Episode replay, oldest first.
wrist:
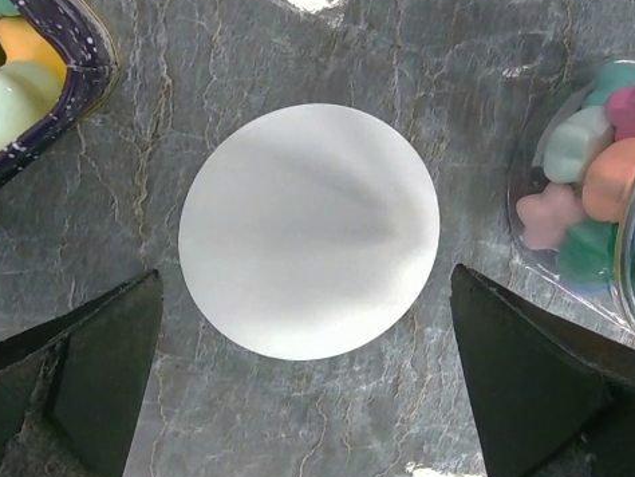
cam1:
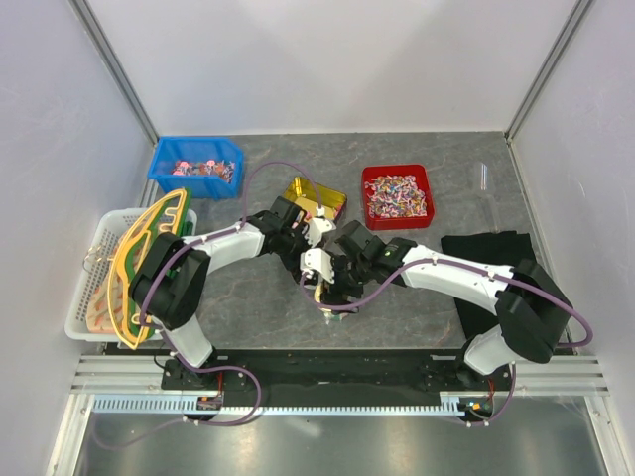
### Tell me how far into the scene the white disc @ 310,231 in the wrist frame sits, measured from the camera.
15.9 centimeters

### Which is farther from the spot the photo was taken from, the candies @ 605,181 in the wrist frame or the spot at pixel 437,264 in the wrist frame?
the spot at pixel 437,264 in the wrist frame

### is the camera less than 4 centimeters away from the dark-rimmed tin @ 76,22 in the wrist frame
no

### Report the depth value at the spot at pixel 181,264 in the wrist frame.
15.3 centimeters

